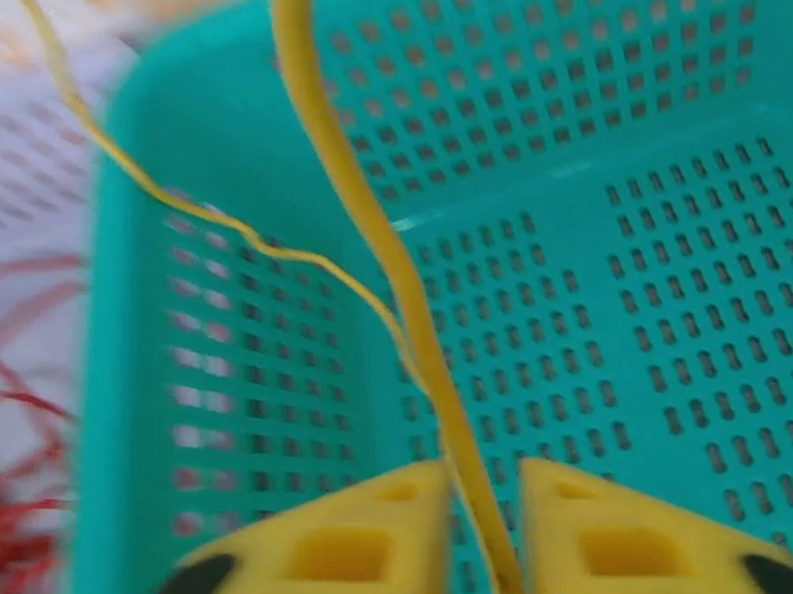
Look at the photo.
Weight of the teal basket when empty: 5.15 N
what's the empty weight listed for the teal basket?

The teal basket's listed empty weight is 5.15 N.

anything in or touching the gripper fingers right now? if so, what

Yes, a long yellow-orange strand appears to be between the gripper fingers.

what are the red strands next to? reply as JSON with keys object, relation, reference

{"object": "red strands", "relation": "next to", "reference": "teal basket"}

How far left or right should I steer the arm to line up with the teal basket at (733, 278)? Report lengths in inches. Tell me briefly.

Close to 3.6 in to the right.

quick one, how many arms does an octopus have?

An octopus has eight arms.

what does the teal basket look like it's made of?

It looks like it's made of plastic.

How far forward, along the gripper's axis, is the teal basket at (733, 278) from the tips of the jaws? Report lengths in inches. Tell me briefly.

5.2 in more.

